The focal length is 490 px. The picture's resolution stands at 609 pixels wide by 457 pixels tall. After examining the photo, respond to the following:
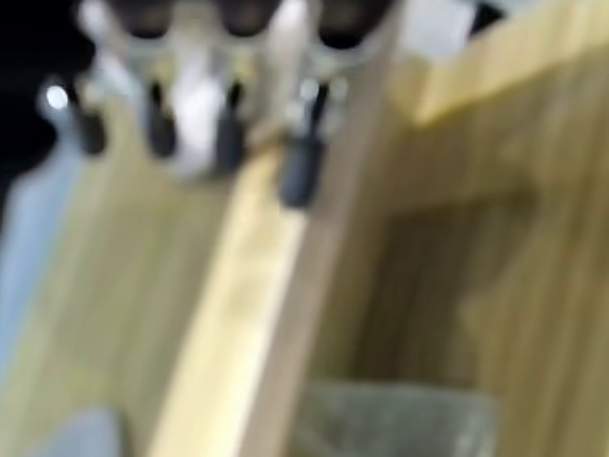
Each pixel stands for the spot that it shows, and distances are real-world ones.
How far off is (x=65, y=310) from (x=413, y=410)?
0.880ft

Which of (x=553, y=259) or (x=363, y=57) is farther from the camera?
(x=553, y=259)

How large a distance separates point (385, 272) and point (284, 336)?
28.4cm

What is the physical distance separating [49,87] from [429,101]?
1.513 ft

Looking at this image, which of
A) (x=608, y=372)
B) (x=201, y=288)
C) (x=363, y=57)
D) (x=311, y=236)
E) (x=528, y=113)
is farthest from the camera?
(x=528, y=113)

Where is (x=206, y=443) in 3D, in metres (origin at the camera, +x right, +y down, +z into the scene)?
(-0.035, 0.078, 0.173)

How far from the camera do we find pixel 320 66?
10.9cm

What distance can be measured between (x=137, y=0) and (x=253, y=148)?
0.134 m

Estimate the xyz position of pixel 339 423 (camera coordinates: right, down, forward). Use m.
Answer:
(0.026, 0.150, 0.389)

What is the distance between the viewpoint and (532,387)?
31.1cm

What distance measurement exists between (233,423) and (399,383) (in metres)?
0.242

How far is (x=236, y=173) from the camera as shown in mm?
214

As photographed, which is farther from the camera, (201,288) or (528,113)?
(528,113)

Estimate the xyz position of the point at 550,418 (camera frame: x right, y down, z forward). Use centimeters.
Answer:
(13.0, 10.3, 29.7)

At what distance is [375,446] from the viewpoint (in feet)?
1.177

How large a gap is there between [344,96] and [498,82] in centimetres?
35.7

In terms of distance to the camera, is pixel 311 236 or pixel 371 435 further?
pixel 371 435

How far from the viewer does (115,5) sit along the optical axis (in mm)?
71

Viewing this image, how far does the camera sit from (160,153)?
186 mm

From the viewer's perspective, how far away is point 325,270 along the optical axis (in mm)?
175

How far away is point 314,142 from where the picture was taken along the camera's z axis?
4.77 inches

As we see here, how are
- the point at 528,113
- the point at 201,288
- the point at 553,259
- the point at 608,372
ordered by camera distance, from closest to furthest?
1. the point at 201,288
2. the point at 608,372
3. the point at 553,259
4. the point at 528,113

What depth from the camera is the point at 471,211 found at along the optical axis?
0.399 m
